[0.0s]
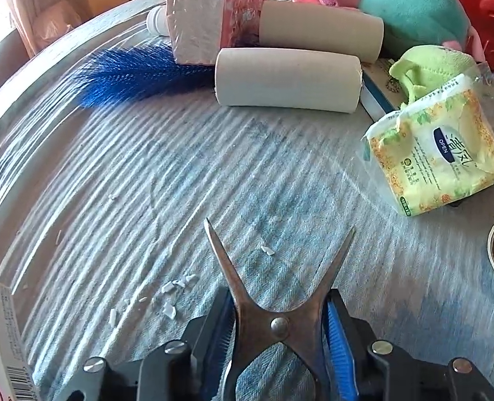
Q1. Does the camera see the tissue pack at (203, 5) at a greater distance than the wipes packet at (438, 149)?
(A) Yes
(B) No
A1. A

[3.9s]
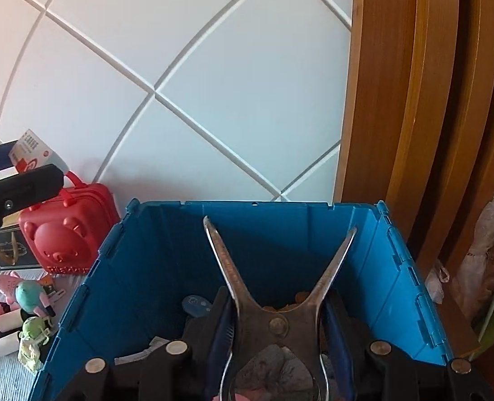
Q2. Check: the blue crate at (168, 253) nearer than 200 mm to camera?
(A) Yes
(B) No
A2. B

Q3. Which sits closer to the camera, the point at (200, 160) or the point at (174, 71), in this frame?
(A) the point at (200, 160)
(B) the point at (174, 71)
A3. B

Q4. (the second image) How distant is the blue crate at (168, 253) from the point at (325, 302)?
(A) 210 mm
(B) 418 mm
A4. B

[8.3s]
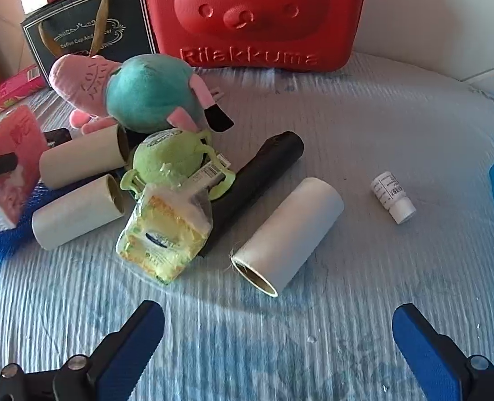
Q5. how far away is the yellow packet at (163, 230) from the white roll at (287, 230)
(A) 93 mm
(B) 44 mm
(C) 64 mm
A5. A

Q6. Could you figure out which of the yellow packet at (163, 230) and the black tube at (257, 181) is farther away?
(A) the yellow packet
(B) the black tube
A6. B

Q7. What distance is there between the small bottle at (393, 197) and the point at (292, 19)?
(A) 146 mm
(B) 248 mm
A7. B

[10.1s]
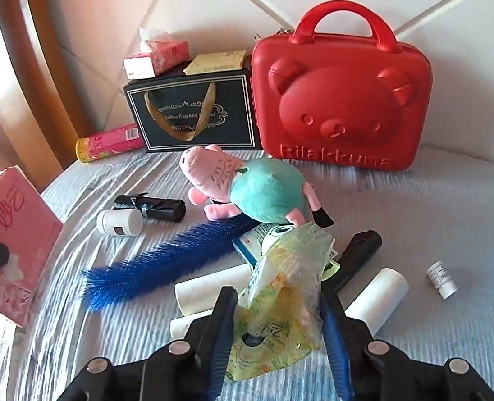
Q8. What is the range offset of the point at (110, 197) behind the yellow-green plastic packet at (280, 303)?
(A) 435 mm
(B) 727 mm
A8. A

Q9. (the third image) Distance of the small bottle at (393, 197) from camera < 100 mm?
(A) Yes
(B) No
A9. B

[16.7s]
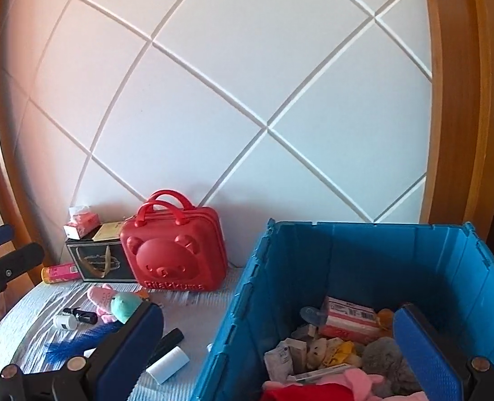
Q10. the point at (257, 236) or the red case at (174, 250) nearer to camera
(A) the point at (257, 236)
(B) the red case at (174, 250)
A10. B

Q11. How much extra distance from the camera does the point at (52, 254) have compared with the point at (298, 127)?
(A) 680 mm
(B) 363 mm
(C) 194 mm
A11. B

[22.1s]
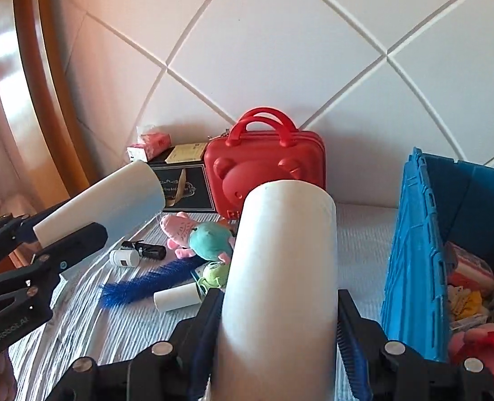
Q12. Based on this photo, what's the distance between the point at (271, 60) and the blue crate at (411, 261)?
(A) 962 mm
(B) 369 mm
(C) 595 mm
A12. C

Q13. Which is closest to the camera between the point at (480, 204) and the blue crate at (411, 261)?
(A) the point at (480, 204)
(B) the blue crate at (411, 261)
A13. B

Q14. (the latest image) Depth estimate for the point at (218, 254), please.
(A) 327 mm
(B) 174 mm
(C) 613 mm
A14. C

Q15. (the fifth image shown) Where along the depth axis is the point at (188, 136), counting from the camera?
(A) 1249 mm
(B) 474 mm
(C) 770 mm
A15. C

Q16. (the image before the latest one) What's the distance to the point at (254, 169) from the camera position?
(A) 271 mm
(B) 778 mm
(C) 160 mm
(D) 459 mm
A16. B

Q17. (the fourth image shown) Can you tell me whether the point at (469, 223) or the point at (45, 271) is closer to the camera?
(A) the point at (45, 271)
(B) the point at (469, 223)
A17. B

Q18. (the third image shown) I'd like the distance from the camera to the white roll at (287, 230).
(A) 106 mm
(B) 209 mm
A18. B

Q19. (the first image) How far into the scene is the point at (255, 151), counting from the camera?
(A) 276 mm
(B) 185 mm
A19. B

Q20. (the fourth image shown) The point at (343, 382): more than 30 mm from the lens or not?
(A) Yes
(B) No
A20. A

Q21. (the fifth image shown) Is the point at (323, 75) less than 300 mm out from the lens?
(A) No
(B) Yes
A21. A

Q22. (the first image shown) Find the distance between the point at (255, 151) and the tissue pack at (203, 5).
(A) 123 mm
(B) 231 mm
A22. A

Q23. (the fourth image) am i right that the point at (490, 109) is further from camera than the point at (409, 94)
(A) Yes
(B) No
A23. A

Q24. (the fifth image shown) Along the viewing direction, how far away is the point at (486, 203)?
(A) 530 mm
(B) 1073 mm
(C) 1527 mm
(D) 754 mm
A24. A

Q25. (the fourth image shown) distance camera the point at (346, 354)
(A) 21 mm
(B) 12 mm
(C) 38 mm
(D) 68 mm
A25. D

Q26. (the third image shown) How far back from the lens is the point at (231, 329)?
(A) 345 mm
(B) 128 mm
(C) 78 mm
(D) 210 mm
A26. D

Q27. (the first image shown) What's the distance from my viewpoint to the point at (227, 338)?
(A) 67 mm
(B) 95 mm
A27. B

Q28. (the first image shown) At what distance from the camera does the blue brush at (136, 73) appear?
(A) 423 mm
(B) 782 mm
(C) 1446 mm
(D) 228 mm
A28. D

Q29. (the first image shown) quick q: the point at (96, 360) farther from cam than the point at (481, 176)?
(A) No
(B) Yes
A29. A

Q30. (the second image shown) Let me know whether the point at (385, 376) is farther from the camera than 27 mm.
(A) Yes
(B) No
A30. A

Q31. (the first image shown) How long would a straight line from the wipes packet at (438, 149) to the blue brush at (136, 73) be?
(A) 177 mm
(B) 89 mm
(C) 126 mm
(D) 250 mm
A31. D

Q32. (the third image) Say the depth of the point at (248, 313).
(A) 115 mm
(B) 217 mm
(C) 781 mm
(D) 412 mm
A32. B

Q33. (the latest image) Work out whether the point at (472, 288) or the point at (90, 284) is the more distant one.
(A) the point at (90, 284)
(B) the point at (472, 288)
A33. A

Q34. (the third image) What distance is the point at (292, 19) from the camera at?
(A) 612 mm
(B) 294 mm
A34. B

